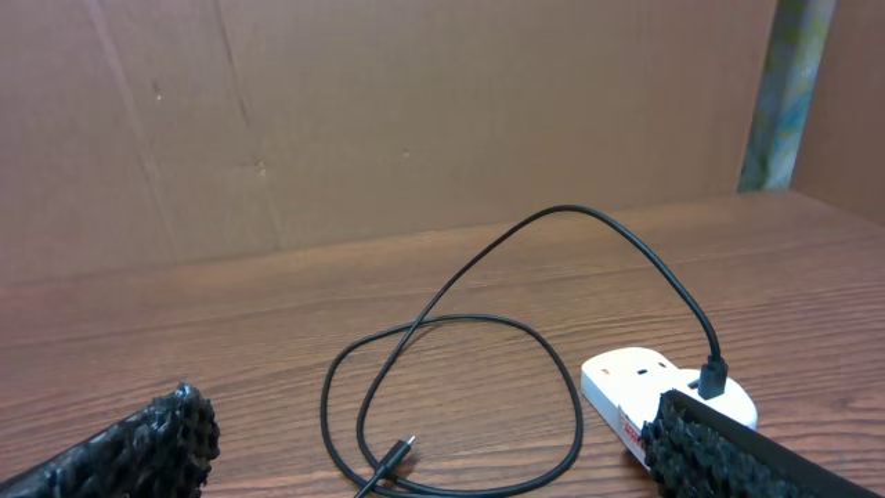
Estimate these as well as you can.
Tell me whether the jaws would still fall short of the black plug at pixel column 714, row 371 once pushed 20 cm along their axis. (yes/no)
Answer:
No
Tell me whether the black plug at pixel column 714, row 371 sits left of the fingers. (yes/no)
Answer:
No
